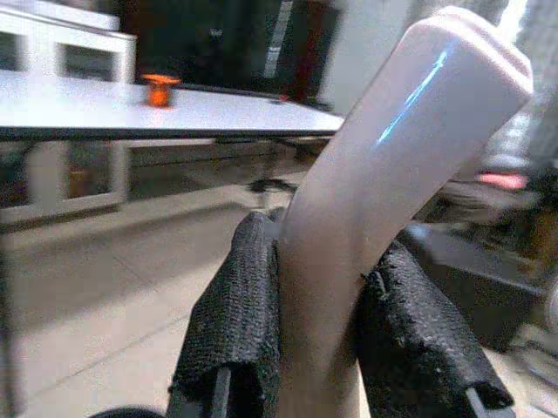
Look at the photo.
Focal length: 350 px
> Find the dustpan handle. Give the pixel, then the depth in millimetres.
x=384, y=183, 66 millimeters
